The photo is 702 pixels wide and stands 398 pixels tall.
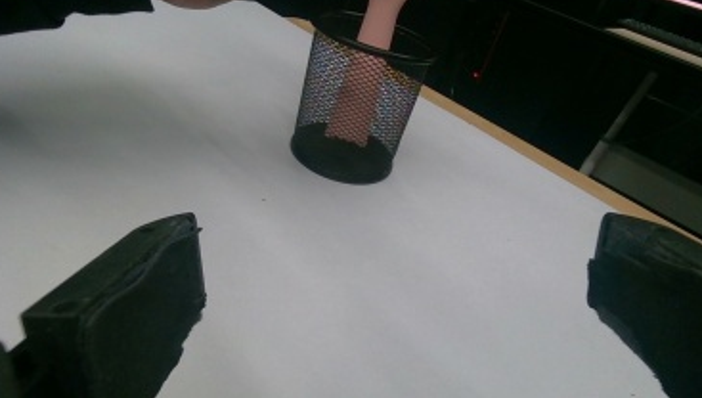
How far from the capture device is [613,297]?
0.080 m

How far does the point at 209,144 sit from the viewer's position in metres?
0.299

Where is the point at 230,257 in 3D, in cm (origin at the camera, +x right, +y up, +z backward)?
(-6.3, -3.1, -21.9)

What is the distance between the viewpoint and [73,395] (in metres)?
0.055

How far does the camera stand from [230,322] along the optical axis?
18.8cm

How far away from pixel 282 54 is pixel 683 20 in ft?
4.695

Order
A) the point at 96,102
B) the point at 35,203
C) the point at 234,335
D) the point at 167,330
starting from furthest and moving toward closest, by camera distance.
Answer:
the point at 96,102 → the point at 35,203 → the point at 234,335 → the point at 167,330

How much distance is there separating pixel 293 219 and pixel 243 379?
0.353 ft

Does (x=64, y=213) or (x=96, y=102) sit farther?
(x=96, y=102)

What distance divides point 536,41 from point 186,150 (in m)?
1.707

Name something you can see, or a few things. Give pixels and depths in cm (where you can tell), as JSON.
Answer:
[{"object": "brush handle", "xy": [377, 20], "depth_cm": 28.2}, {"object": "mesh cup", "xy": [362, 115]}]

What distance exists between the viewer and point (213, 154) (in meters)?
0.291

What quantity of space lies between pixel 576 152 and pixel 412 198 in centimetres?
153.6

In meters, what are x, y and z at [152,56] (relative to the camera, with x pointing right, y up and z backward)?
(-0.186, 0.133, -0.392)

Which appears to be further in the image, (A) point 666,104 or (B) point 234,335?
(A) point 666,104

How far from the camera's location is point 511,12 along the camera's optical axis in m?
1.131

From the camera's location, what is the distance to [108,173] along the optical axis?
0.247 meters

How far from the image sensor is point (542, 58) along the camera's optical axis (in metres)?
1.629
